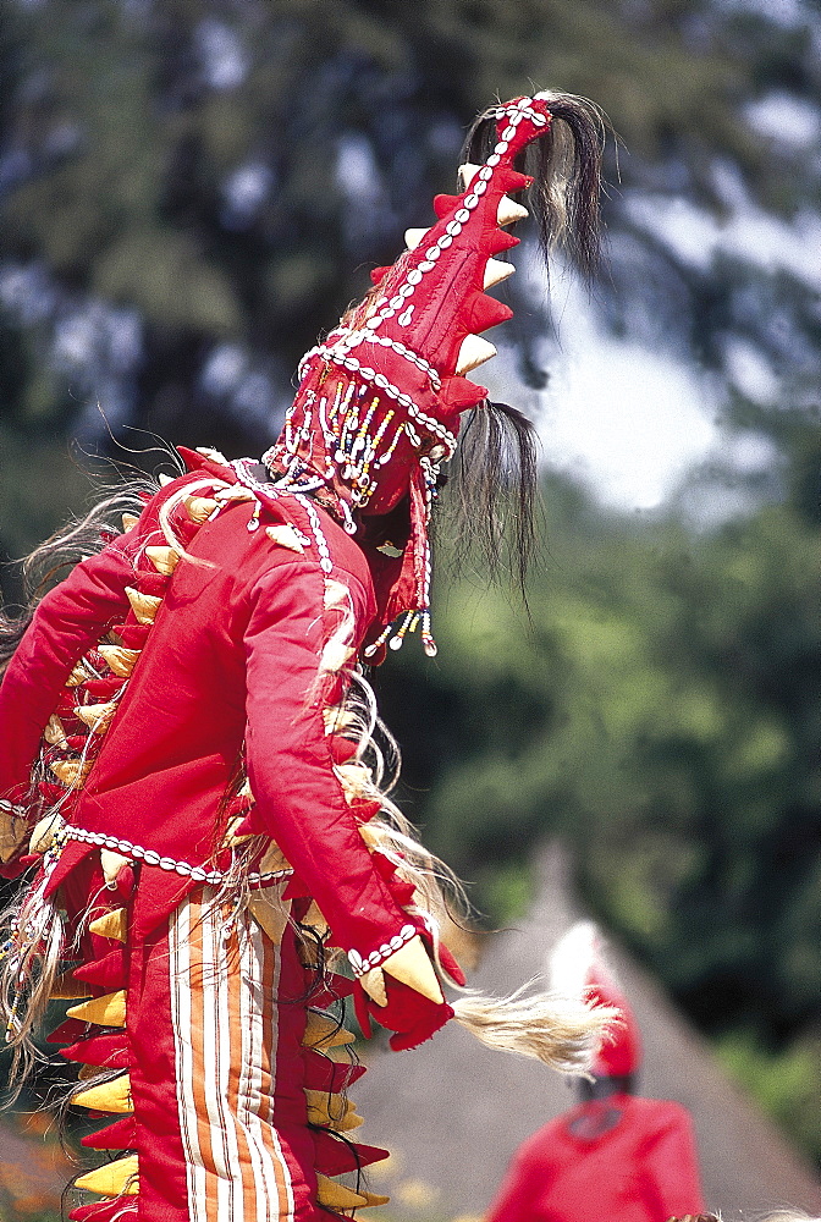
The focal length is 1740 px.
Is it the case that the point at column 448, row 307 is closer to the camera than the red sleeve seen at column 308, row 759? no
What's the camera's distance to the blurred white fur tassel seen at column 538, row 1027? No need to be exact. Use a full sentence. The camera depth at the blurred white fur tassel seen at column 538, row 1027 is 2.3 m.
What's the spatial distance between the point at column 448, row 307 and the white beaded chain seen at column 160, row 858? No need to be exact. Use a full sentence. The straight-line distance between the point at column 448, row 307 and the white beaded chain seen at column 160, row 858 is 0.9 m.
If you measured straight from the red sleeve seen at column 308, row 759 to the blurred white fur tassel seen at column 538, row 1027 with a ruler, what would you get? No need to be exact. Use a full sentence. As the crow flies, the red sleeve seen at column 308, row 759 to the blurred white fur tassel seen at column 538, row 1027 is 0.5 m.
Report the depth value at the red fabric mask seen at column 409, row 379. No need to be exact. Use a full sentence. The distance from the camera to the red fabric mask seen at column 409, row 379 is 2.4 m.
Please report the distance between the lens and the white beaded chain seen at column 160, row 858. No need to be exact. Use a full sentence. As far as I can tell, the white beaded chain seen at column 160, row 858 is 2.3 m from the camera.
